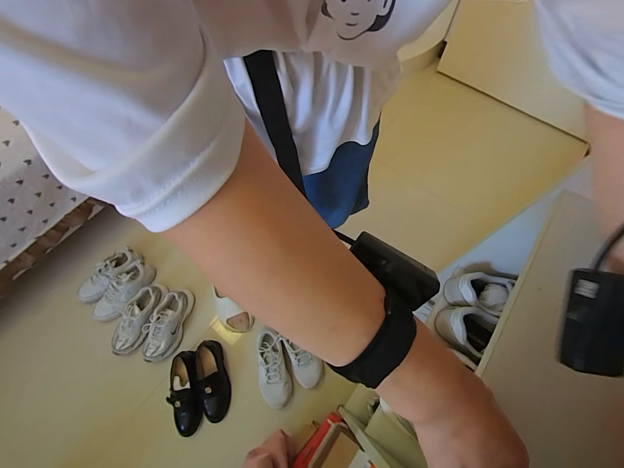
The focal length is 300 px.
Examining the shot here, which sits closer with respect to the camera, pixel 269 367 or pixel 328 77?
pixel 328 77

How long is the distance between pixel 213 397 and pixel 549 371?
0.88 m

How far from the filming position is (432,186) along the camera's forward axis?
1.33 metres

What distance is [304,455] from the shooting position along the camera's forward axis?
0.73 metres

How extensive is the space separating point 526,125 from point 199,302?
139.4cm

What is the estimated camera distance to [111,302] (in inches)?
39.46

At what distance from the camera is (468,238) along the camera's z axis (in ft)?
3.85

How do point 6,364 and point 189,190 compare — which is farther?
point 6,364

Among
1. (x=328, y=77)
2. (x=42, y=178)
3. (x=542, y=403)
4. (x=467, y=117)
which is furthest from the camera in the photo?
(x=467, y=117)

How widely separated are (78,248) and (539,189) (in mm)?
1720

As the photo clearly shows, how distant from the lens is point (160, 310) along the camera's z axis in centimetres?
95.7

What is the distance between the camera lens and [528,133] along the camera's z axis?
1154mm

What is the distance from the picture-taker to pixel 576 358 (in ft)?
0.69

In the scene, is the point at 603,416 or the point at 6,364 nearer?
the point at 603,416

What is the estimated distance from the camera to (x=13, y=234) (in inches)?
34.45

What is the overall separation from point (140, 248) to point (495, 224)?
1.32 m

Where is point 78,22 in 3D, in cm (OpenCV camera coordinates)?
(-7.4, -6.7, 9.5)

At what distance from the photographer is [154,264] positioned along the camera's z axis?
109.3cm

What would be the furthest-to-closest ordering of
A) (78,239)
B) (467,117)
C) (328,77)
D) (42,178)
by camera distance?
(467,117) → (78,239) → (42,178) → (328,77)

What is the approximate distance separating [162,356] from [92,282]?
1.207 ft

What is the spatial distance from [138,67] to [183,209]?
5.3 centimetres

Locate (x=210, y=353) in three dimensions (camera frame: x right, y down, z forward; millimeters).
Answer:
(-313, 370, 929)

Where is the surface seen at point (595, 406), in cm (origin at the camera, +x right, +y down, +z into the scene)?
(23.4, 14.2, 24.8)
